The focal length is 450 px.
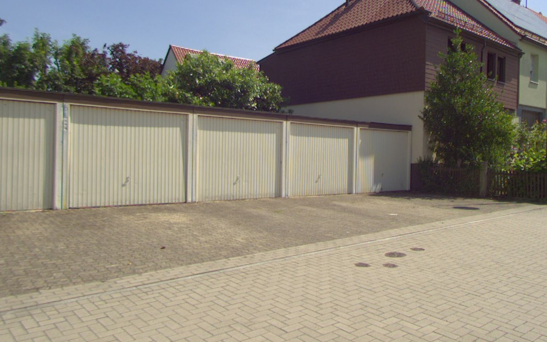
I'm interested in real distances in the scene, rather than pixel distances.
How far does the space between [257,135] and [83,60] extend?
78.9 ft

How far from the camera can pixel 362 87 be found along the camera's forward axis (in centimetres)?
1851

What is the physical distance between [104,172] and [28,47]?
29.0 m

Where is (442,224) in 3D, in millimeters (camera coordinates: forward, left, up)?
(8632, -3258, -990)

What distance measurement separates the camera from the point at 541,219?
9.57 meters

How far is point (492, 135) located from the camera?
15.4 m

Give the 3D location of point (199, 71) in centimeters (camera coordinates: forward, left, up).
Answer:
(1819, 295, 386)

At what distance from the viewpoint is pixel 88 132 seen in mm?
9964

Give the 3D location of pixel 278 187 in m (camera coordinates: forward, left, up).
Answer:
(13.15, -0.17, -0.46)

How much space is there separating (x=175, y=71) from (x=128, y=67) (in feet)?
50.6

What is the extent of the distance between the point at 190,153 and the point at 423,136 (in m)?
9.12

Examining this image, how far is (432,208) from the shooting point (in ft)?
36.1

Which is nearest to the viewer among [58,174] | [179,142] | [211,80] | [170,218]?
[170,218]

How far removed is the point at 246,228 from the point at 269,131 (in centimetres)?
527

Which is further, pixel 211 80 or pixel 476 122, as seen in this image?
pixel 211 80

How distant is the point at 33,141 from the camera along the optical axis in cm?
936

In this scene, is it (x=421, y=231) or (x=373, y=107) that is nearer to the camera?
(x=421, y=231)

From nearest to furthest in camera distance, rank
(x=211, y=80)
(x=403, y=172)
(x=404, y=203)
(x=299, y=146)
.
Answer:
(x=404, y=203) < (x=299, y=146) < (x=403, y=172) < (x=211, y=80)

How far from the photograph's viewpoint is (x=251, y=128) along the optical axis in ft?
41.0

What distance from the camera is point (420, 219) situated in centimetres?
932

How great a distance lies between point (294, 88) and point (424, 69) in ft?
24.4

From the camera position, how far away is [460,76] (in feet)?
50.9
